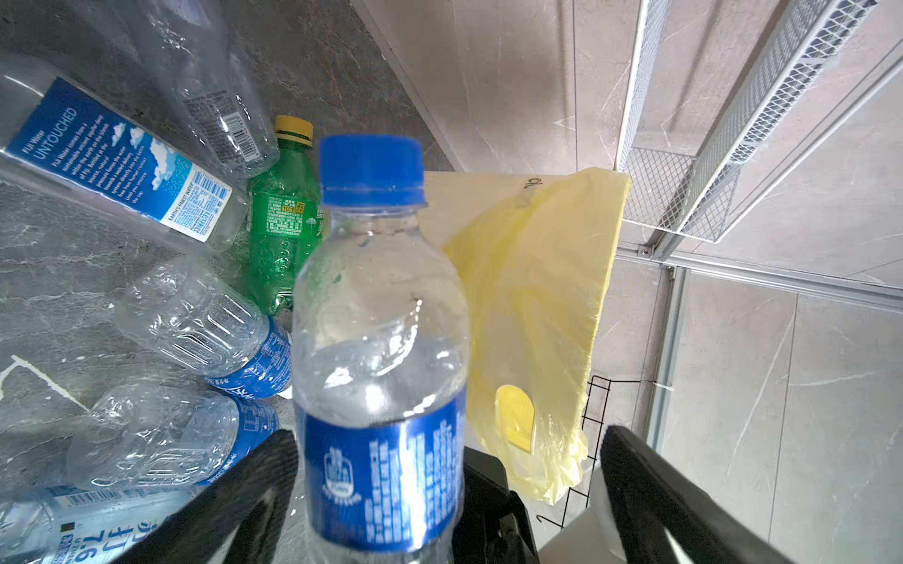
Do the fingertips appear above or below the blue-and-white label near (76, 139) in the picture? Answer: Below.
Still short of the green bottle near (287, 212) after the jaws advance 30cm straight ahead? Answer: No.
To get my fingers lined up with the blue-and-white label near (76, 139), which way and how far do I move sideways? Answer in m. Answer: Left: 0.182m.
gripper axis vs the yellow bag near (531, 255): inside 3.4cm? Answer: No.
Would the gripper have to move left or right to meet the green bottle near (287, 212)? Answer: Left.
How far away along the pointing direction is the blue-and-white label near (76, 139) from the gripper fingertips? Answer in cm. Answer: Roughly 10.5cm.
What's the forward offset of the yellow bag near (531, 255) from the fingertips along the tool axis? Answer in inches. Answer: Roughly 5.4in.
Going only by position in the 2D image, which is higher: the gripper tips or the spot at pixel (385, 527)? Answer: The gripper tips.
